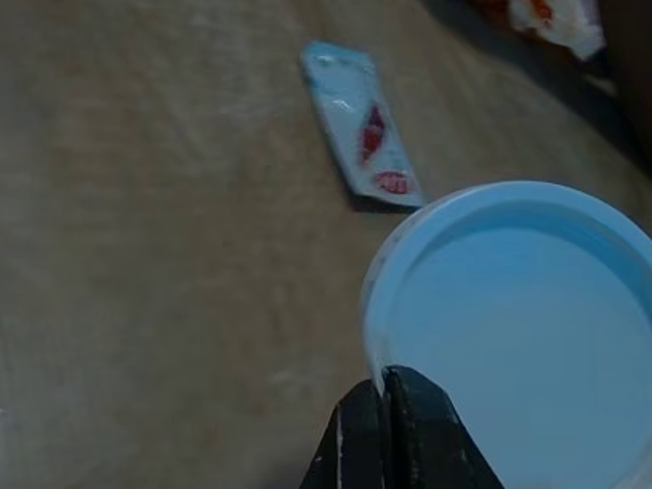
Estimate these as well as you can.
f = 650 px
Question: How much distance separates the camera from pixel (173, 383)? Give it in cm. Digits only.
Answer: 17.0

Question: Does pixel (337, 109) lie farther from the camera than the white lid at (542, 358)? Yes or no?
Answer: yes

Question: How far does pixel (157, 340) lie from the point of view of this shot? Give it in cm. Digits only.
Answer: 17.3

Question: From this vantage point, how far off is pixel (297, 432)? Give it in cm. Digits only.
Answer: 18.2

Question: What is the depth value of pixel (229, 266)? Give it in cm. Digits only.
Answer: 19.9

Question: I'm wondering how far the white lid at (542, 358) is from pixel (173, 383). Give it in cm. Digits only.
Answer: 9.5

